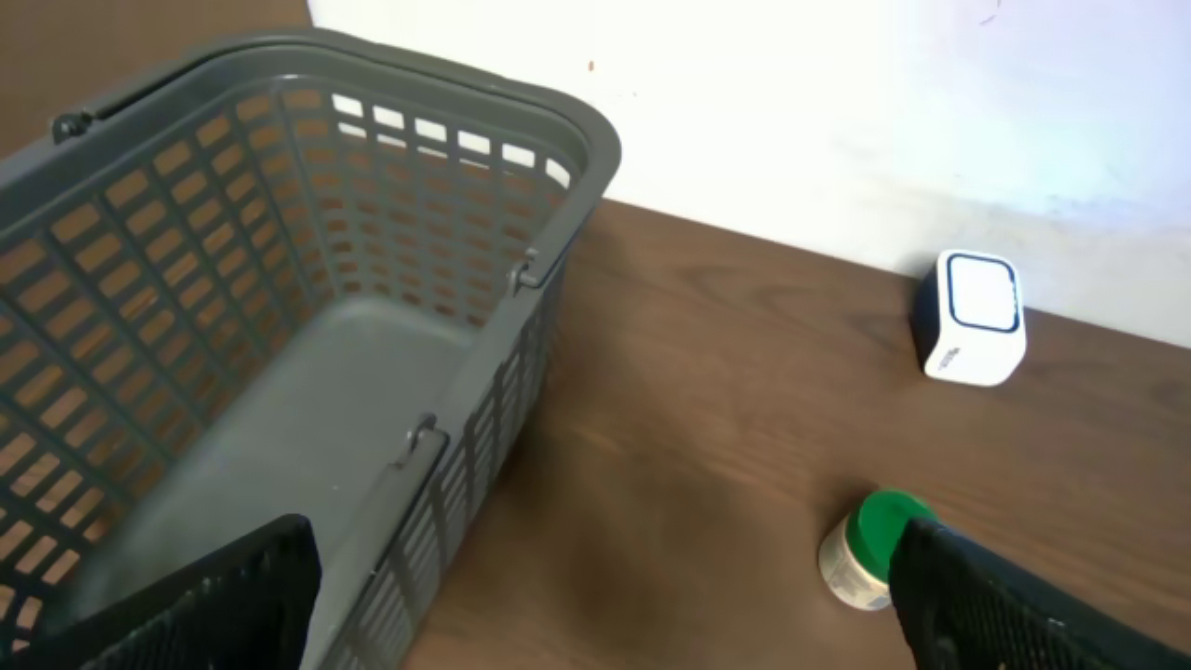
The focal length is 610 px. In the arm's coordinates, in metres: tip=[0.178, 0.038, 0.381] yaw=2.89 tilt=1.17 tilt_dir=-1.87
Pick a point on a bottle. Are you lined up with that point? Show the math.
Bottle: at (858, 548)
Spot straight below the gripper: below the picture
Gap right in the picture ≈ 0.226 m
Gap up in the picture ≈ 0.133 m
Picture right, in the arm's axes = (cos(yaw), sin(yaw)) = (cos(2.89), sin(2.89)) = (-0.969, 0.249)
Picture up, in the arm's axes = (-sin(yaw), cos(yaw)) = (-0.249, -0.969)
Move = gap right * picture right + gap up * picture up = 0.226 * (-0.969, 0.249) + 0.133 * (-0.249, -0.969) = (-0.252, -0.073) m
Target = tip + move = (0.178, 0.038) + (-0.252, -0.073) = (-0.074, -0.035) m
Length of the move = sqrt((-0.252)^2 + (-0.073)^2) = 0.262 m
Lined up (within 0.02 m)? 0.262 >= 0.02, so no
